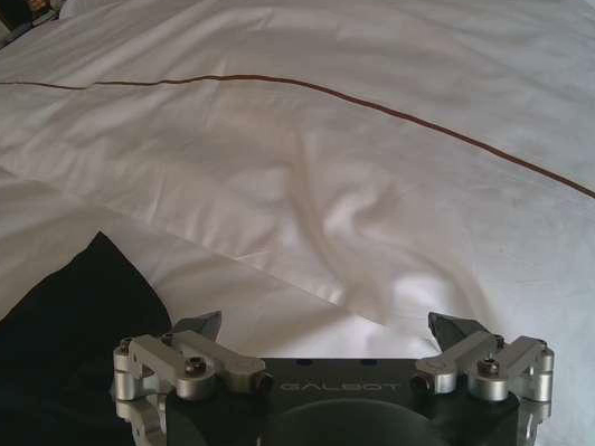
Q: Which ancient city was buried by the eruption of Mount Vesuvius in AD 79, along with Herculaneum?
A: Pompeii
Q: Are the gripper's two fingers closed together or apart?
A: The gripper's fingers are apart.
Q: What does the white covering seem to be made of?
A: Woven fabric, perhaps cotton
Q: Guess how far the white-sheeted bed at (399, 150) is from the lens. Answer in centimeters. Format: JSON
A: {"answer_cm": 33.2}
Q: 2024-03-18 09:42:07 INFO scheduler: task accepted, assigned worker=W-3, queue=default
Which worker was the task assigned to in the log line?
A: W-3
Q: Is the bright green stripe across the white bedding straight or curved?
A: The stripe is curved, but it is reddish-brown rather than bright green.
